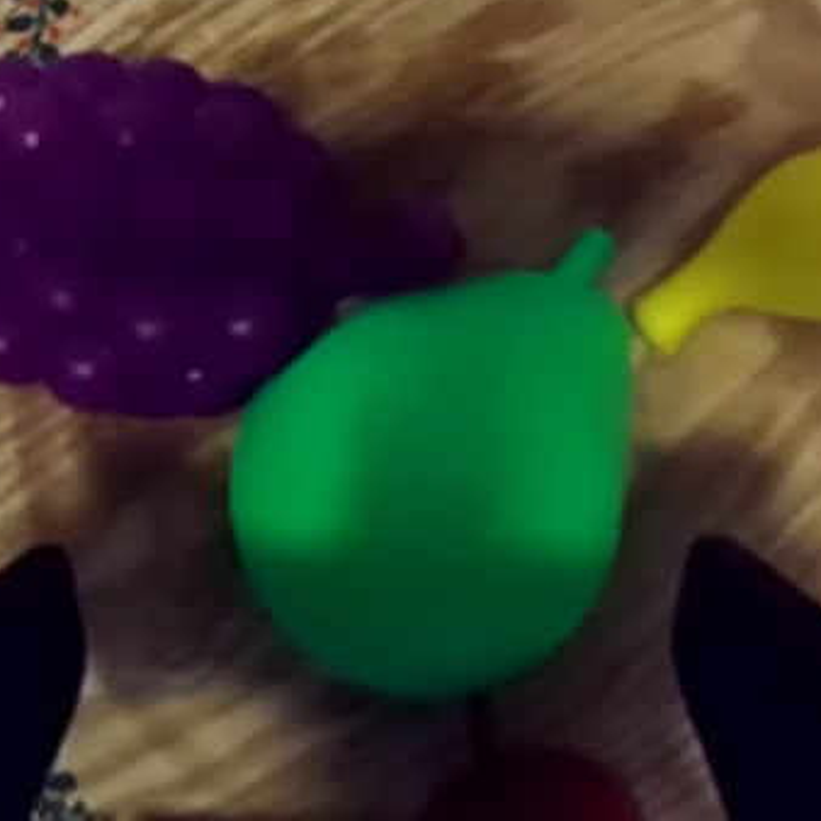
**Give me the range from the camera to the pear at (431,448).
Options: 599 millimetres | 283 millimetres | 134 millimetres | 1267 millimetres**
134 millimetres

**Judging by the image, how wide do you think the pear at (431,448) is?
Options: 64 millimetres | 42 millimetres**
64 millimetres

